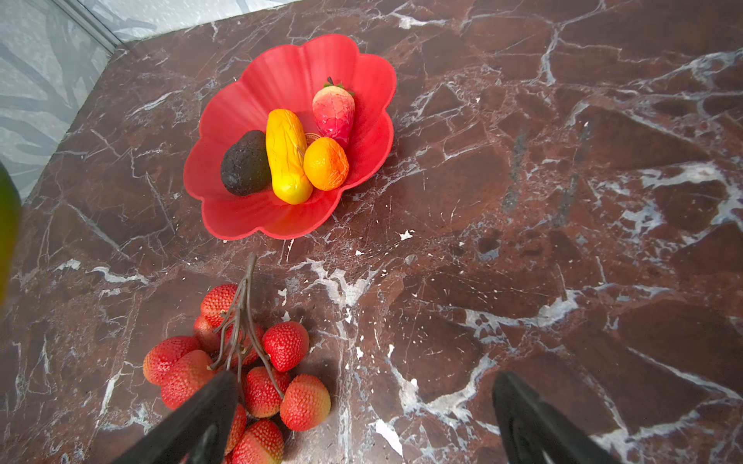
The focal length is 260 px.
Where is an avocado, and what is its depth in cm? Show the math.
Location: (246, 171)
Edge pixels: (240, 138), (248, 194)
Span in pixels = √((248 - 240)² + (194 - 138)²) = 57 px
True span ≈ 6.1 cm
Depth = focal length · true span / span in pixels = 260 · 6.1 / 57 = 27.8 cm
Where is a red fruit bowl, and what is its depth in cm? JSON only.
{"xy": [285, 76], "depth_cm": 34.2}
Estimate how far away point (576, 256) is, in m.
0.215
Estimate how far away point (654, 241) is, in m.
0.204
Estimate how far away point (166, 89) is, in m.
0.477
